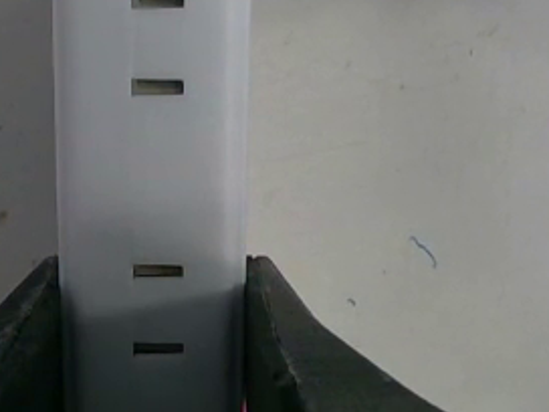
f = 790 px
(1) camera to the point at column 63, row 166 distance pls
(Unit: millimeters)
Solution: The point at column 63, row 166 has a depth from the camera of 117 millimeters.
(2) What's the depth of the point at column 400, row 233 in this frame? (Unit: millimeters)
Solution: From where the picture was taken, the point at column 400, row 233 is about 294 millimeters away.
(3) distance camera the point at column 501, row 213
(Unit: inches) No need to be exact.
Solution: The point at column 501, row 213 lies at roughly 14 inches from the camera.
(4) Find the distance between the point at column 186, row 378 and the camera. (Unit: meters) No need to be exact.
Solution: Measured from the camera, the point at column 186, row 378 is 0.13 meters away.
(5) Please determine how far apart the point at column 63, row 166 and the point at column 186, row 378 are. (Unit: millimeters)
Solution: The distance from the point at column 63, row 166 to the point at column 186, row 378 is 39 millimeters.
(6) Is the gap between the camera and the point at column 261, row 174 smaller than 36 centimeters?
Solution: Yes.
